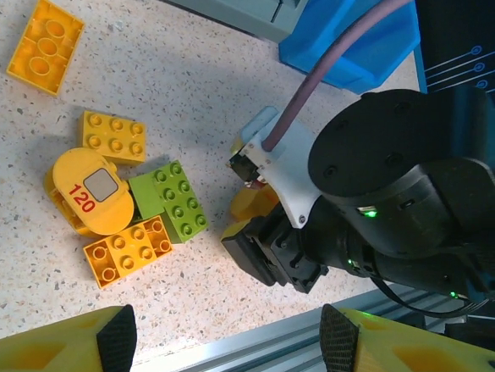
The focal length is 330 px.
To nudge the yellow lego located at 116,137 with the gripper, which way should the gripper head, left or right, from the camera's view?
Left

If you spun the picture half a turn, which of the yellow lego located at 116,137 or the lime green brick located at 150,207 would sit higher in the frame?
The lime green brick

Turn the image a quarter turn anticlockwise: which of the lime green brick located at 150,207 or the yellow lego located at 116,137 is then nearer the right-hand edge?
The lime green brick

